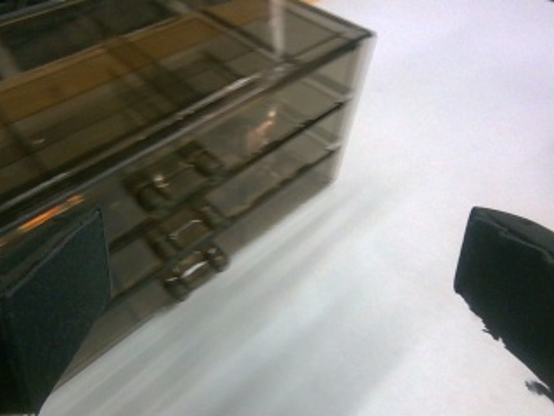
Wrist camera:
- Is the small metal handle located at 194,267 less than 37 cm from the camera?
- Yes.
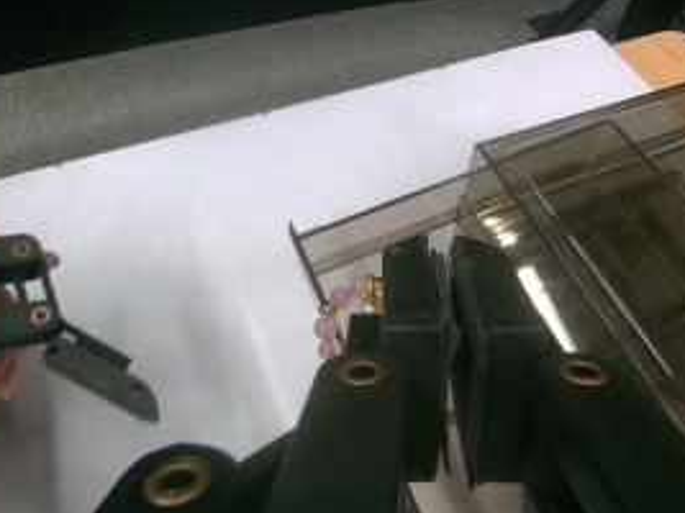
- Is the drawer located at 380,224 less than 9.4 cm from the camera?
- No.
